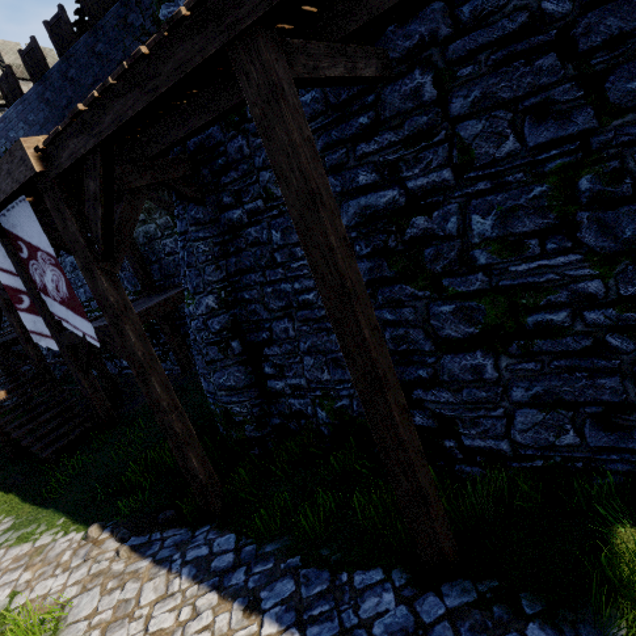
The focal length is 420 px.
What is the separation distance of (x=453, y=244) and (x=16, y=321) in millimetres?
13543

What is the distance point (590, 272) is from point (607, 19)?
239cm

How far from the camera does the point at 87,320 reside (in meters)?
7.60

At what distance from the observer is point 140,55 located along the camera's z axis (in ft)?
11.8

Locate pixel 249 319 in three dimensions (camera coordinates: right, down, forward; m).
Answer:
(-1.21, -0.01, 7.67)

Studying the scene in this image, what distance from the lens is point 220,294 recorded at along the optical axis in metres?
7.61

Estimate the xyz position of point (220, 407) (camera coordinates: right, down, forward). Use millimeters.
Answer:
(-1826, 1656, 8311)

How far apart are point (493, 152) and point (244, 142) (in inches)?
154

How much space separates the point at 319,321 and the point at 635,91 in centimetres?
479

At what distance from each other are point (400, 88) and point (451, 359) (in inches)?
135

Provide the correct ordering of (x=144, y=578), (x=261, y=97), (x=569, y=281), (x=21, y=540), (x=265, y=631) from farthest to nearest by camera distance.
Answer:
(x=21, y=540)
(x=144, y=578)
(x=265, y=631)
(x=569, y=281)
(x=261, y=97)

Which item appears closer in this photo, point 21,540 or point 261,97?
point 261,97

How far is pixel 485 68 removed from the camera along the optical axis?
4209mm

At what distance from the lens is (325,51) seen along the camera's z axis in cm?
378

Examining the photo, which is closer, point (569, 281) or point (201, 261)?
point (569, 281)

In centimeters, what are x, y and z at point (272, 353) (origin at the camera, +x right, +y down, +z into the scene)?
(-78, 58, 747)

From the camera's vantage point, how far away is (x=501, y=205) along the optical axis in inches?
179

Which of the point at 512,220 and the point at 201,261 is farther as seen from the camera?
the point at 201,261

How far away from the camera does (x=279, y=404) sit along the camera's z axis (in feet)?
25.5

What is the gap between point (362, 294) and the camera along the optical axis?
371 centimetres

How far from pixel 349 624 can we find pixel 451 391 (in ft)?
9.07

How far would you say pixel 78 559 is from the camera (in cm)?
717

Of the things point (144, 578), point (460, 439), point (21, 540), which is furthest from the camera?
point (21, 540)
